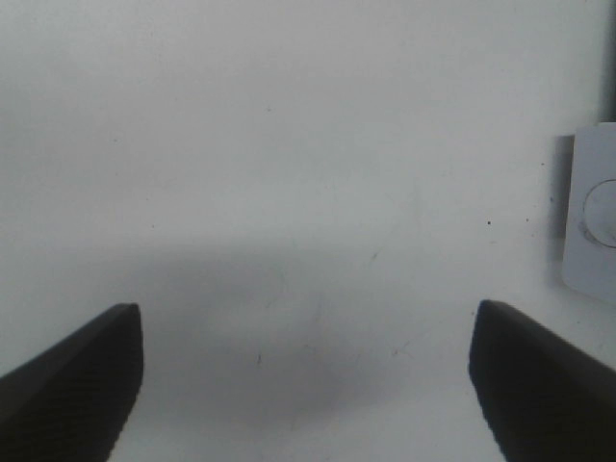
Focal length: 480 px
How far off is the round button located at (600, 206) from whoever took this picture (mm)? Number only.
261
The round button located at (600, 206), relative to the gripper: left side or right side?
right
